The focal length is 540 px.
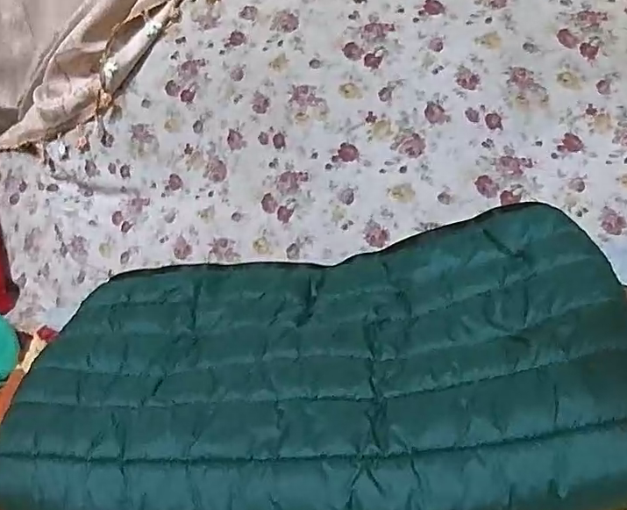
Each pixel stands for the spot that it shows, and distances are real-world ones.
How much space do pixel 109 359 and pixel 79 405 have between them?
0.049 metres

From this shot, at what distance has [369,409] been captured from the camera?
0.987 ft

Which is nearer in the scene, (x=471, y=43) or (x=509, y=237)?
(x=509, y=237)

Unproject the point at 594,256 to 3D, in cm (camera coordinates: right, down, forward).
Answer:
(19.7, -0.6, 35.3)

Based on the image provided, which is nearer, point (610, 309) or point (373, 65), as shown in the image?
point (610, 309)

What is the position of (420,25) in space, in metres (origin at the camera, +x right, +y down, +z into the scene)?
(0.114, -0.293, 0.630)

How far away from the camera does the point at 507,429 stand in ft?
0.849

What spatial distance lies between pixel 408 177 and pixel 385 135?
2.41 inches

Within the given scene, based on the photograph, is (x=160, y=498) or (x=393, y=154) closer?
(x=160, y=498)

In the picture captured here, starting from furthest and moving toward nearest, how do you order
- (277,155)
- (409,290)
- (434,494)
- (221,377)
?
(277,155) > (409,290) > (221,377) > (434,494)

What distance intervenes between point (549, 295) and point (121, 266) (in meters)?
0.586

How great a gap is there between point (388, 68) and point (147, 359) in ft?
1.452

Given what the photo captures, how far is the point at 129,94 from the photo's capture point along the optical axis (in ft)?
2.508

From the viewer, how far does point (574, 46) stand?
0.572 meters

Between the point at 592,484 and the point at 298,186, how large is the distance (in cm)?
50.1

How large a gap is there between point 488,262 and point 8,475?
38.8 centimetres

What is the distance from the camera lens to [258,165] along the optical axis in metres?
0.694

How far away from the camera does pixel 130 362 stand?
39.9cm

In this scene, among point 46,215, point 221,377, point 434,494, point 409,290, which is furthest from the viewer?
point 46,215

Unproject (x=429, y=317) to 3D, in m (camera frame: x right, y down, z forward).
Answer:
(0.080, 0.043, 0.370)

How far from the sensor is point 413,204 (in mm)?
609

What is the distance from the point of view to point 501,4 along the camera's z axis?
1.953ft

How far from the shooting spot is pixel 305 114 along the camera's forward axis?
668 mm
